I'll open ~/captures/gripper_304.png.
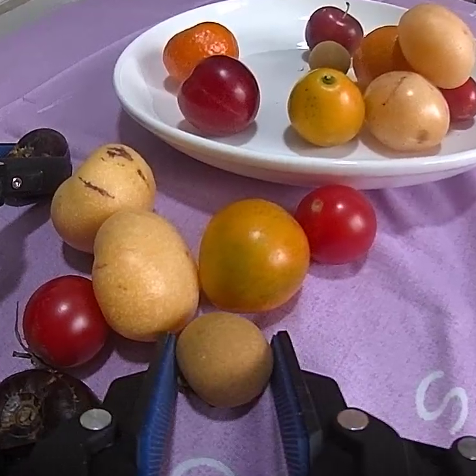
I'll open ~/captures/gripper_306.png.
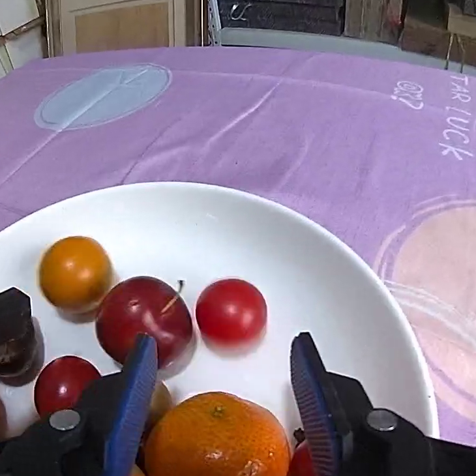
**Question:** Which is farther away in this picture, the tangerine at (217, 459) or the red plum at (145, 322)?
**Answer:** the red plum

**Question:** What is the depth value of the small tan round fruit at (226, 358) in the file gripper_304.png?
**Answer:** 11.1 cm

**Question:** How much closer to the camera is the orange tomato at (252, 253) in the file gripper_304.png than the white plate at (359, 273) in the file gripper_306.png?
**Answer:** 4.0 cm

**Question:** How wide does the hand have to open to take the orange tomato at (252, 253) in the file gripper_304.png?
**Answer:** 3.6 cm

